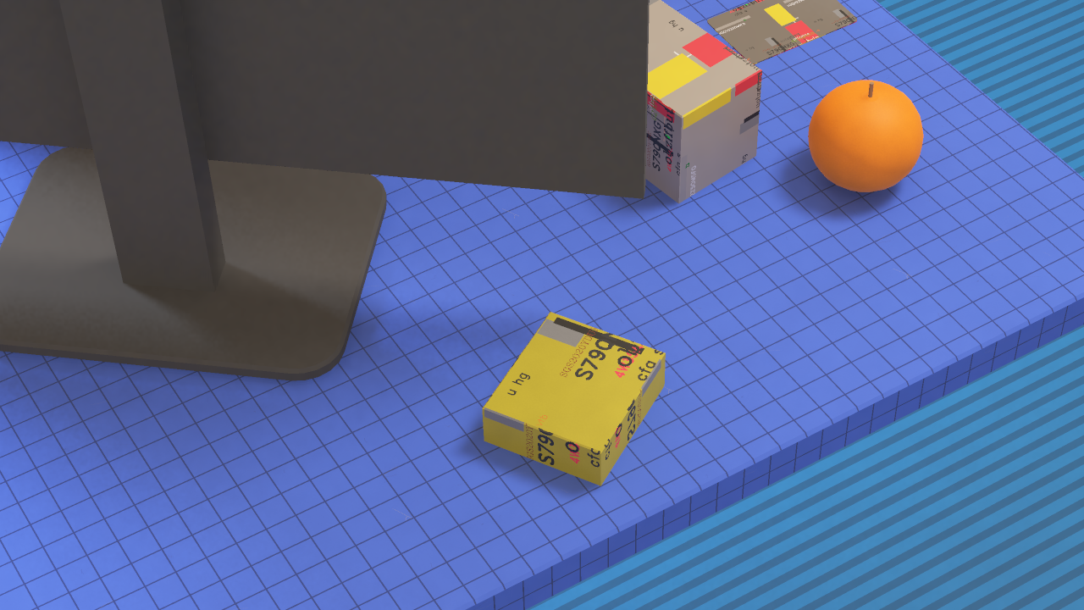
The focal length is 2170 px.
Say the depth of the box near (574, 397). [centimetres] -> 116.9 centimeters
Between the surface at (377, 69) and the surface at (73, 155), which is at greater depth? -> The surface at (73, 155)
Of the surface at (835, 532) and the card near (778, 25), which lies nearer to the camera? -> The card near (778, 25)
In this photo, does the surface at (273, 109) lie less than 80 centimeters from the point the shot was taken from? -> No
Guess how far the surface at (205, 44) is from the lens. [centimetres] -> 115.5 centimeters
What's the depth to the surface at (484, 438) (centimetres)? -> 118.4 centimeters
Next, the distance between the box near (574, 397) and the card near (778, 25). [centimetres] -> 37.6 centimeters
